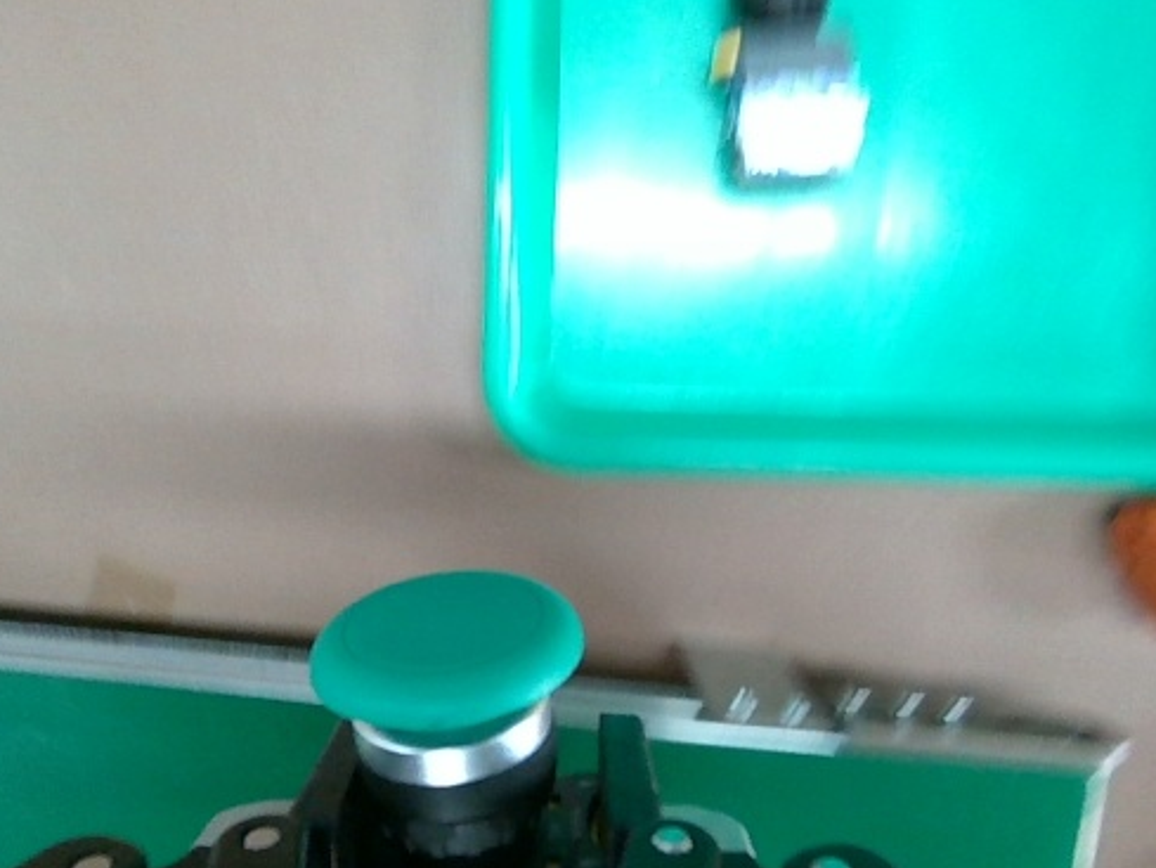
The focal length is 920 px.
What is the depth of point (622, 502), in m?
0.309
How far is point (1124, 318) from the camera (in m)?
0.299
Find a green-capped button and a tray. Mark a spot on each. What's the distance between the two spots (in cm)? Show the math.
Green-capped button: pixel (438, 656), depth ≈ 13.5 cm
Tray: pixel (1048, 280), depth ≈ 29.8 cm
Difference across the image ≈ 19.7 cm
Depth difference = 29.8 - 13.5 = 16.3 cm
Straight-line distance = √(difference across the image² + depth difference²) = √(19.7² + 16.3²) = 25.6 cm
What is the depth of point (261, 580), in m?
0.314
